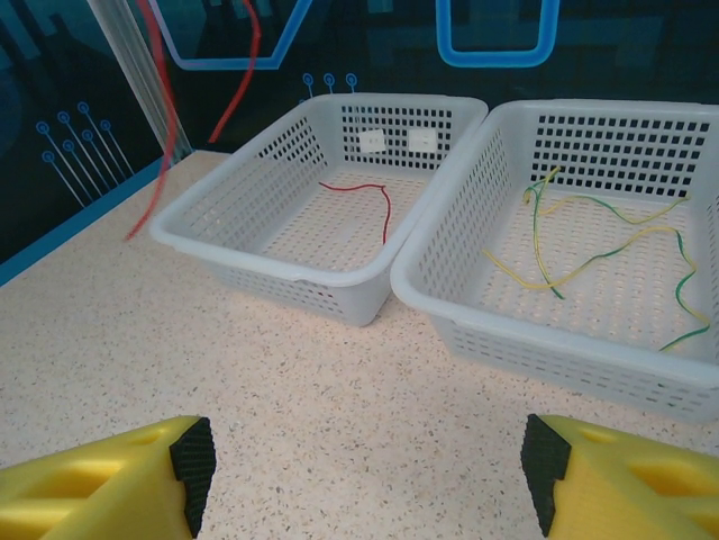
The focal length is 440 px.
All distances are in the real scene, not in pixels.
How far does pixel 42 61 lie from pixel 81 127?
102mm

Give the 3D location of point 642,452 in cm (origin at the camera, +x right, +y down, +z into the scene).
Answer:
(4.6, 2.9, 7.2)

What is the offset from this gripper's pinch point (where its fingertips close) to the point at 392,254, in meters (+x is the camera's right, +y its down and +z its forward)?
(0.023, -0.050, 0.255)

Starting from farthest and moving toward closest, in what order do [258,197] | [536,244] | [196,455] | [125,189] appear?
[125,189] → [258,197] → [536,244] → [196,455]

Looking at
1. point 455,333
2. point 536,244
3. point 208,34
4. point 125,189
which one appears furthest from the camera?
point 125,189

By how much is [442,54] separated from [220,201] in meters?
0.319

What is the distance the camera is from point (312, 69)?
628 mm

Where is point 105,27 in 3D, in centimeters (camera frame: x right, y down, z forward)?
(-41.7, -40.2, 70.9)

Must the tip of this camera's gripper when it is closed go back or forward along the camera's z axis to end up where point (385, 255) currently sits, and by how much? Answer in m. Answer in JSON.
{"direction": "forward", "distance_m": 0.253}

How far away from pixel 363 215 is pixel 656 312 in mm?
334

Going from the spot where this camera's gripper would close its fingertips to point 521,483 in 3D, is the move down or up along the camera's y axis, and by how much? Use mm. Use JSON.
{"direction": "down", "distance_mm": 111}

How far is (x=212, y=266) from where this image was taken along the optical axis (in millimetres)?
445

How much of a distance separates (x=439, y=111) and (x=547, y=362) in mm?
368

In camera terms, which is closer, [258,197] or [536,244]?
[536,244]

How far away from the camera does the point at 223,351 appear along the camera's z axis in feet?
1.446

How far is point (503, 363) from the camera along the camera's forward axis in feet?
1.149

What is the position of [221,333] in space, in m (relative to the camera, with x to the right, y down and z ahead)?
(-0.146, 0.062, 0.460)

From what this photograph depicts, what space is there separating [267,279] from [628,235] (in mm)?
373

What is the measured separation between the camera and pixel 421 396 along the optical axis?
368 mm

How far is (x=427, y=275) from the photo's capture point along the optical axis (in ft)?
1.181

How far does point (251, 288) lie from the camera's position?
1.503 ft

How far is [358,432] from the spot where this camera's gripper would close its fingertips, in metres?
0.276

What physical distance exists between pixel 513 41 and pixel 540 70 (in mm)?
44

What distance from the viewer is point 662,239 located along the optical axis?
0.445 m

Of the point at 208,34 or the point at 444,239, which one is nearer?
the point at 444,239

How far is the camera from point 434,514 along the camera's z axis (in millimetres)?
299

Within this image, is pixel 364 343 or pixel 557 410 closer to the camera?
pixel 557 410
